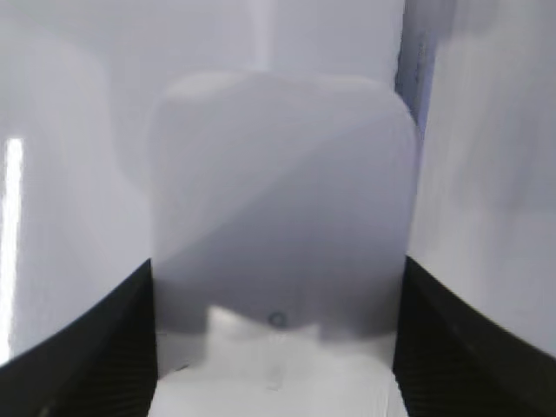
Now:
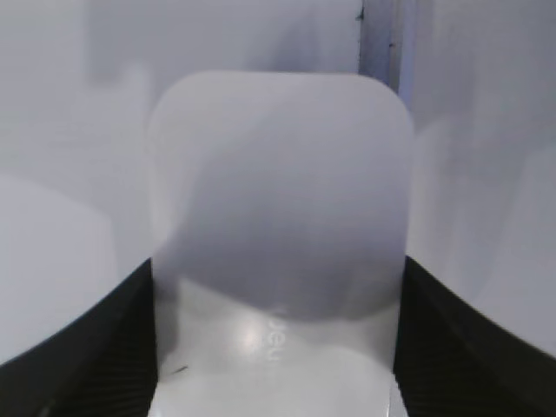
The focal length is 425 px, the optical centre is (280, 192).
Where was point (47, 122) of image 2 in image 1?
out of view
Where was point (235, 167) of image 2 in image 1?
out of view
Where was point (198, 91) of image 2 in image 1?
out of view
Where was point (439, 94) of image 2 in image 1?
out of view
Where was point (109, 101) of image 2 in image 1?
out of view
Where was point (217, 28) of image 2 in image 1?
out of view
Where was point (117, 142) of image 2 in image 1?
out of view
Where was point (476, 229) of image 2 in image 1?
[497, 76]
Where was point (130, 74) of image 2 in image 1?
out of view
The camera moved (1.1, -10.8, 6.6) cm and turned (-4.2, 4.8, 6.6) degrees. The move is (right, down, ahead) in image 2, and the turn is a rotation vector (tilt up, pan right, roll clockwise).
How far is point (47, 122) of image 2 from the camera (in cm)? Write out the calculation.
Same point in image 1: out of view, so can't triangulate
Depth ≈ 15.0 cm
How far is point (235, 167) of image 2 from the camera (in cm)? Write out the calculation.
Same point in image 1: out of view, so can't triangulate
Depth ≈ 10.0 cm
